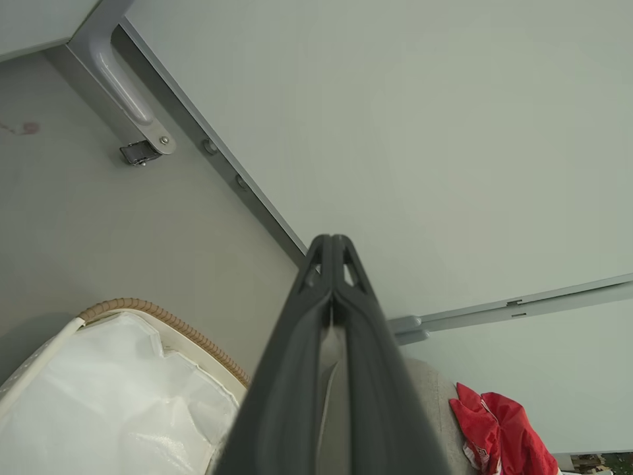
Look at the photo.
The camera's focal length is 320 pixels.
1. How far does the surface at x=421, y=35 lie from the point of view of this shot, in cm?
Estimated at 46.7 centimeters.
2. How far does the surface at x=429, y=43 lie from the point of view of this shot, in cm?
Estimated at 47.2 centimeters.
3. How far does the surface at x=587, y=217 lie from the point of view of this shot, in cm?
Estimated at 60.2 centimeters.
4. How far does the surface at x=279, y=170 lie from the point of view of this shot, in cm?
Estimated at 68.4 centimeters.
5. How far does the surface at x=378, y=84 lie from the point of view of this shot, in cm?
Estimated at 52.8 centimeters.
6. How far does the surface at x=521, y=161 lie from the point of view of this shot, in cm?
Estimated at 56.1 centimeters.
